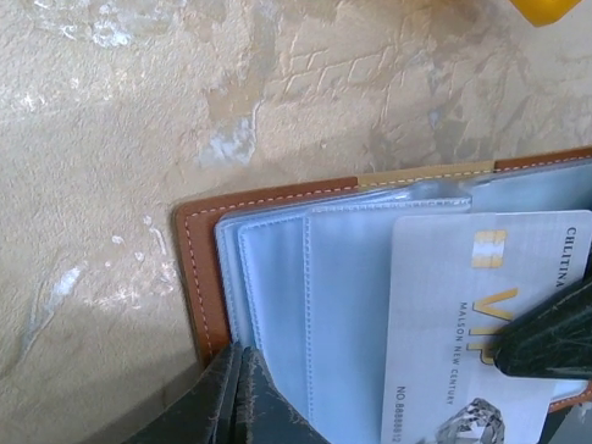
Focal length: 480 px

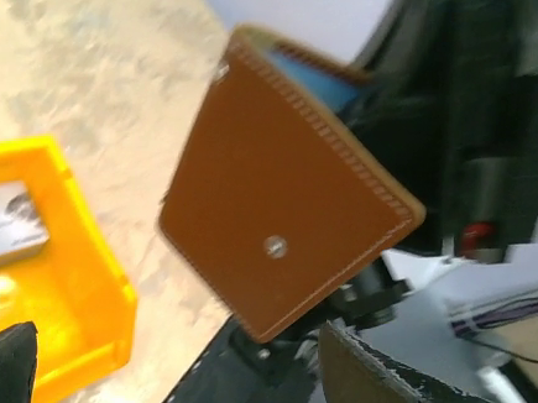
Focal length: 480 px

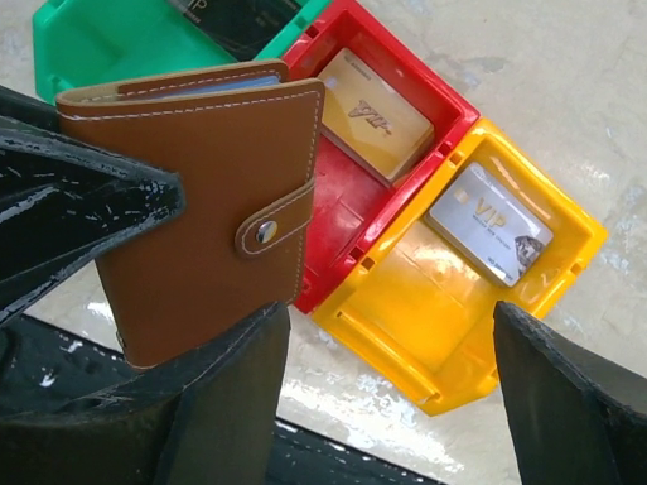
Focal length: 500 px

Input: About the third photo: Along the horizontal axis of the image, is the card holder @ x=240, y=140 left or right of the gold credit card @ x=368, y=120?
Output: left
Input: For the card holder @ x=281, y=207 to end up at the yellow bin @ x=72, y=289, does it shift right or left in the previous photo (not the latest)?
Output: left
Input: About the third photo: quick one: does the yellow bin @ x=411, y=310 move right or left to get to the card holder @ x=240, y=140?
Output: left
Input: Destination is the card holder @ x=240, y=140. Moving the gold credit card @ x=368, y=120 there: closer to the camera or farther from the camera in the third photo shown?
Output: closer
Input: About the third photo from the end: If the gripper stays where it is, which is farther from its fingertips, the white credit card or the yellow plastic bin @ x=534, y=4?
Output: the yellow plastic bin
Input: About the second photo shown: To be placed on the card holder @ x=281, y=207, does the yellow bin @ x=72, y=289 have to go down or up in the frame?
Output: up
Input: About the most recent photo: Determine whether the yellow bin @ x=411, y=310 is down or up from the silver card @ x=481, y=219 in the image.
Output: down
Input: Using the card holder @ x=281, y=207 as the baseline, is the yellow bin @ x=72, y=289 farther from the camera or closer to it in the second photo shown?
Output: farther
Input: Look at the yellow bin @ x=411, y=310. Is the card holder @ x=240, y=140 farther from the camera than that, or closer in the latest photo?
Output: closer
